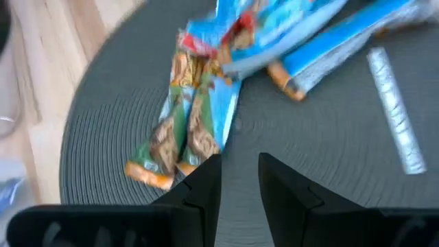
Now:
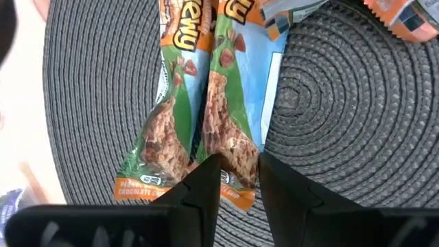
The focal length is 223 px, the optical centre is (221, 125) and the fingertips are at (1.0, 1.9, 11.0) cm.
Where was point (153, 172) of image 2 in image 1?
[154, 160]
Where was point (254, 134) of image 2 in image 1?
[217, 135]
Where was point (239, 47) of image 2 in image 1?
[211, 87]
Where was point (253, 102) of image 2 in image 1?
[216, 118]
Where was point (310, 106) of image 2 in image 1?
[248, 127]
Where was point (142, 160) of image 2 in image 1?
[148, 151]
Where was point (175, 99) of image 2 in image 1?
[176, 112]
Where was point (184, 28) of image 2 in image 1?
[186, 77]
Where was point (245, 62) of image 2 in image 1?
[214, 95]
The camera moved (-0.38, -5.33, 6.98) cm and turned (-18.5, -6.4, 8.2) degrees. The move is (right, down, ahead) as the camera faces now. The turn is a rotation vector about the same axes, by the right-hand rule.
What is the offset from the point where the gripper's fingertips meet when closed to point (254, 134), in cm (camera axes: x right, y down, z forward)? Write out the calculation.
In image 1: (217, 135)
Lens distortion: small
With the camera's turn undone = (217, 135) rotated by (18.5, 6.4, -8.2) degrees = (239, 60)
Shift in y = 60 - 134 = -74 px
Pixels from centre = 60 - 125 = -65 px
Depth = (focal length · move down - pixels from centre · move ahead) / shift = (223 · (-5.33) - (-65) · 6.98) / (-74) = (-1188.59 - (-453.7)) / (-74) = -734.89 / (-74) = 9.9 cm
Right of the camera = (x - centre x) · depth / focal length = (254 - 221) · 9.9 / 223 = 1.5 cm
Down from the camera = (y - centre y) · depth / focal length = (134 - 125) · 9.9 / 223 = 0.4 cm
From the fingertips = (right, down, depth) - fingertips = (1.5, 0.4, 9.9) - (1.0, 1.9, 11.0) = (0.5, -1.5, -1.1) cm
Would the fingertips close on that exact spot? maybe
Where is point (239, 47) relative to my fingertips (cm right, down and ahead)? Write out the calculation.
In image 1: (211, 87)
Lens distortion: small
With the camera's turn undone = (211, 87) rotated by (18.5, 6.4, -8.2) degrees = (225, 6)
Shift in y = 6 - 47 = -41 px
Pixels from centre = 6 - 125 = -119 px
Depth = (focal length · move down - pixels from centre · move ahead) / shift = (223 · (-5.33) - (-119) · 6.98) / (-41) = (-1188.59 - (-830.62)) / (-41) = -357.97 / (-41) = 8.7 cm
Right of the camera = (x - centre x) · depth / focal length = (239 - 221) · 8.7 / 223 = 0.7 cm
Down from the camera = (y - centre y) · depth / focal length = (47 - 125) · 8.7 / 223 = -3.0 cm
From the fingertips = (right, down, depth) - fingertips = (0.7, -3.0, 8.7) - (1.0, 1.9, 11.0) = (-0.3, -4.9, -2.3) cm
Would the fingertips close on that exact spot? no
